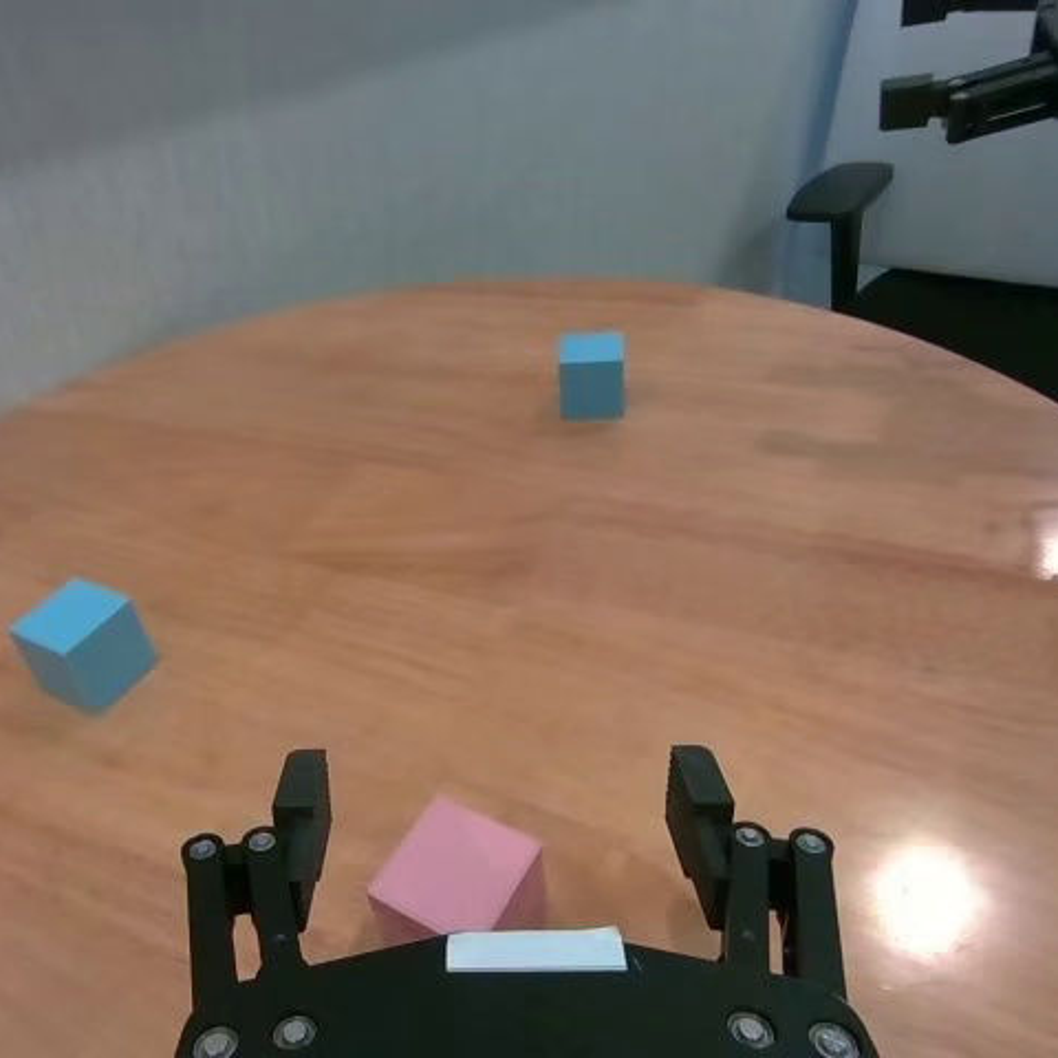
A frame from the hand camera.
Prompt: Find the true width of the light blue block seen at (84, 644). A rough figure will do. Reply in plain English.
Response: Somewhere near 4 centimetres.

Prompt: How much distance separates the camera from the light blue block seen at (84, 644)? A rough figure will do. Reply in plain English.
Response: Around 28 centimetres.

